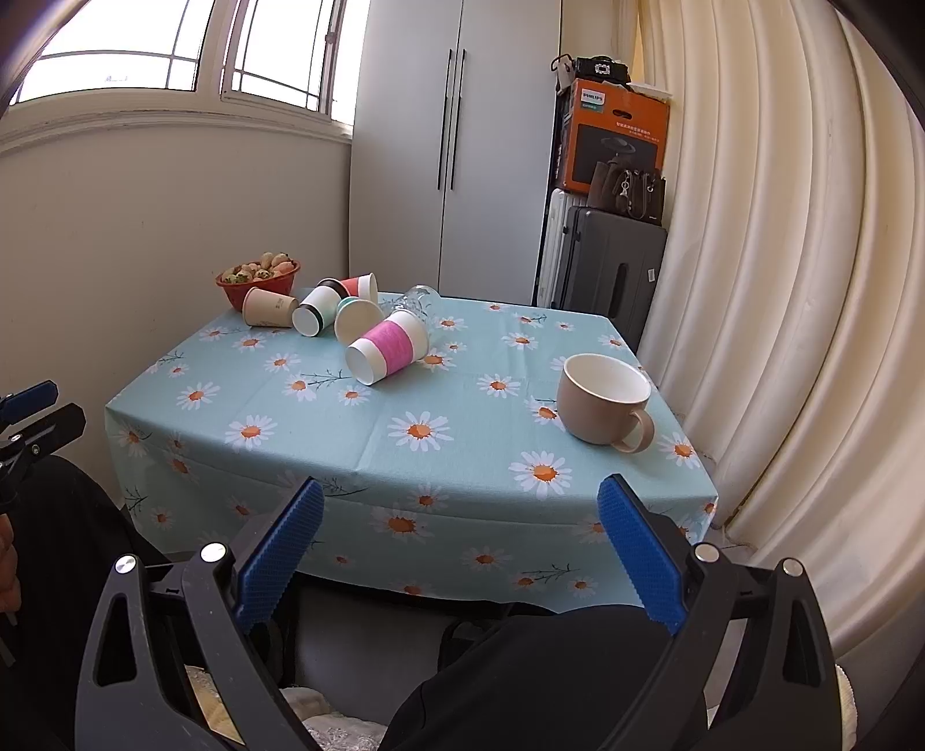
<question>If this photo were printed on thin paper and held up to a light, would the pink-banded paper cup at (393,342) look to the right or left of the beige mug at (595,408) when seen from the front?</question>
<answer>left</answer>
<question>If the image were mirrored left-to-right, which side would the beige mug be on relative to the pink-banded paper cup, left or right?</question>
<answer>left</answer>
